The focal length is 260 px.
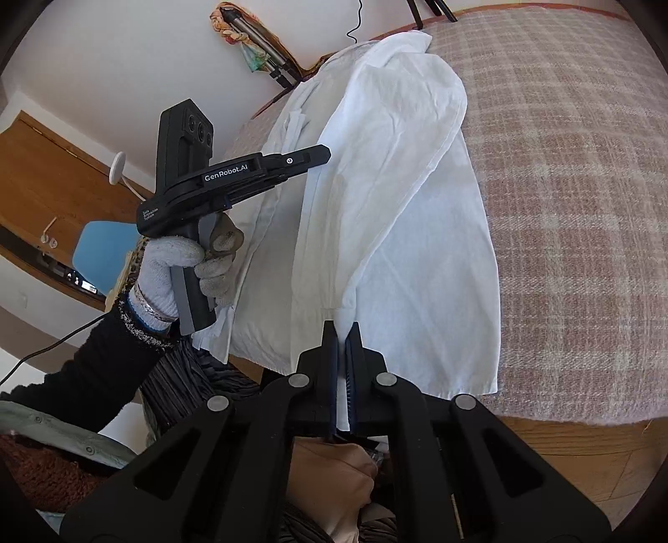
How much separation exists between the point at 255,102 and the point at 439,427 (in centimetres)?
94.7

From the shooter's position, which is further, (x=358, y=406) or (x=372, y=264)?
(x=372, y=264)

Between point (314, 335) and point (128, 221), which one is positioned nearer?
point (314, 335)

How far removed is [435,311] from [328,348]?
2.89 inches

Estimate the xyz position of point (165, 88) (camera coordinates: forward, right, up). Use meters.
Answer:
(0.668, -0.670, 0.685)

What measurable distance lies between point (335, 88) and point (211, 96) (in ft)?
2.15

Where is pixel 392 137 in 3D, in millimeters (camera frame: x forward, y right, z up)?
(194, 48, 105)

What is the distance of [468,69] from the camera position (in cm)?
20.0

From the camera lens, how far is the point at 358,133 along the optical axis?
213mm

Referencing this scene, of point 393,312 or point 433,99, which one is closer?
point 393,312

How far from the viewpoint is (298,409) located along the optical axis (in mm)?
70

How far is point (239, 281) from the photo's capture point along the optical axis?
28.2 cm

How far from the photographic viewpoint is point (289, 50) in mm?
505

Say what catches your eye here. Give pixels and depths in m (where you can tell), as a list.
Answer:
- blue chair (105,247)
- shirt (401,201): 0.163 m

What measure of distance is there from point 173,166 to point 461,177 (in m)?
0.23

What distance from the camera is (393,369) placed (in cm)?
14.3

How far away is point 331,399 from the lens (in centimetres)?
7.4

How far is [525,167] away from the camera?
0.13m
